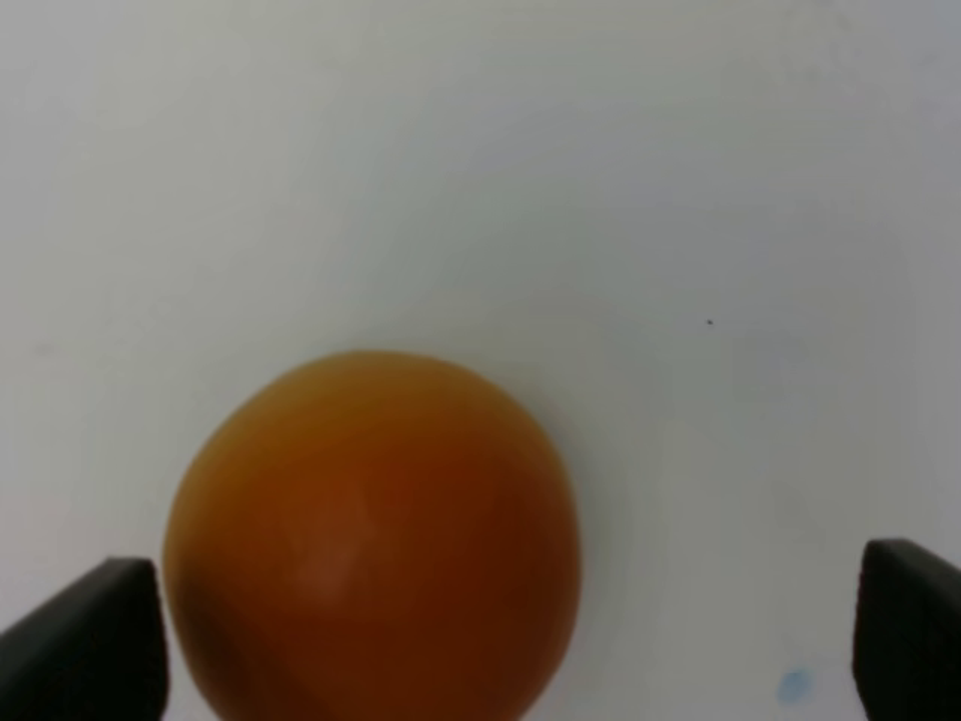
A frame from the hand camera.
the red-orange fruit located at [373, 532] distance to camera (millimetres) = 118
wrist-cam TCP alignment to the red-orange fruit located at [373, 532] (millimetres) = left by 18, then up by 9
